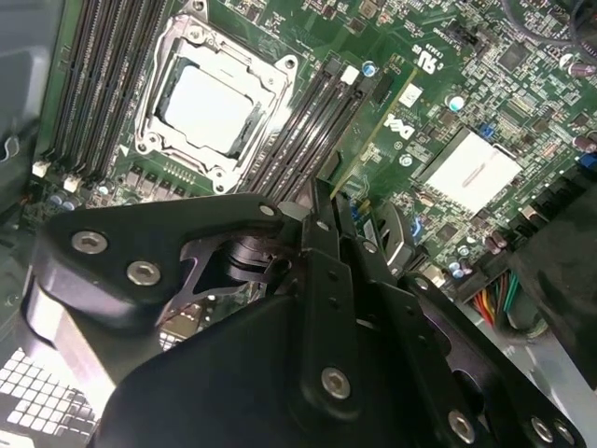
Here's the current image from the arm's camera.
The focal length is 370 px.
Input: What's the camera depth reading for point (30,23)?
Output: About 7 inches.
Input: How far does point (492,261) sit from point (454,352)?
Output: About 7 inches.
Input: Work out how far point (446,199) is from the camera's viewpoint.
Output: About 10 inches.
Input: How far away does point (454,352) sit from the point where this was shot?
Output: About 4 inches.
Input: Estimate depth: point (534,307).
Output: About 9 inches.
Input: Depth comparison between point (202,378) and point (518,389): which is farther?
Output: Point (518,389).
